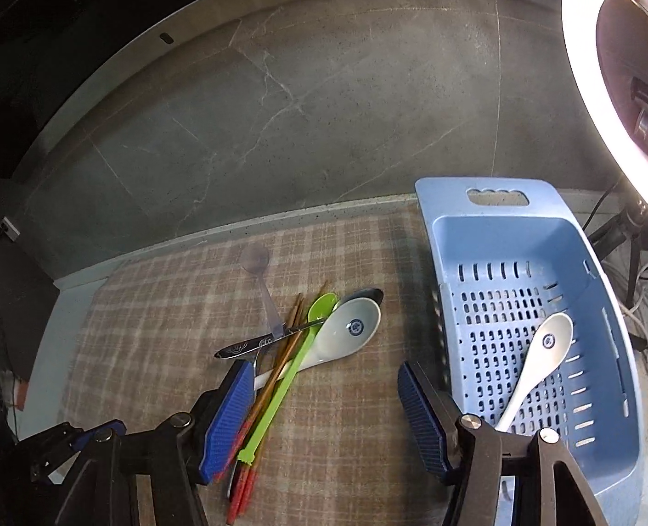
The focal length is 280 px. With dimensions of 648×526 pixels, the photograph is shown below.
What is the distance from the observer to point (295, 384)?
228 millimetres

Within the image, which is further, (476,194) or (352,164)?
(352,164)

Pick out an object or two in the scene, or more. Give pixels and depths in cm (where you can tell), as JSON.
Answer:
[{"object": "blue slotted basket", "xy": [599, 440]}, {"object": "white ceramic spoon", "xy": [346, 333], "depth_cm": 23.6}, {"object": "plaid cloth", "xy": [163, 303], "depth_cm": 33.0}, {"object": "clear plastic spoon", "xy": [262, 285]}, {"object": "metal utensil", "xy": [259, 342], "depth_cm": 23.7}, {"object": "green plastic spoon", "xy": [291, 376], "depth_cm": 21.9}]

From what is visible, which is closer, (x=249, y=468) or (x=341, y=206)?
(x=249, y=468)

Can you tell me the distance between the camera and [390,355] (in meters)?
0.223

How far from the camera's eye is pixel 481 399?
0.641 feet

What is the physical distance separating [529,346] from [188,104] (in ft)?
1.528

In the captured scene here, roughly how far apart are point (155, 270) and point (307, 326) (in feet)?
0.939

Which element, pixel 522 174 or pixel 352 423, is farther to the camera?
pixel 522 174

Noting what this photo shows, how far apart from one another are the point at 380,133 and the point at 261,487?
15.80 inches

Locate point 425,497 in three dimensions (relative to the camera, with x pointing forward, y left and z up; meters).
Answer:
(0.142, -0.074, -0.166)

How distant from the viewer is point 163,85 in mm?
267

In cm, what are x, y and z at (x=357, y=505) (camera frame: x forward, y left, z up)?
(15.0, -2.5, -17.6)

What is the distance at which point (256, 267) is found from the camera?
1.057 feet

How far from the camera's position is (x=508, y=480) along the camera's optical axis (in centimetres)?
12.5

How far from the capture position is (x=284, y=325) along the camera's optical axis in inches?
9.98

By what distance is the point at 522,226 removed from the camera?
23.1 centimetres

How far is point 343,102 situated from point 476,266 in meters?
0.241
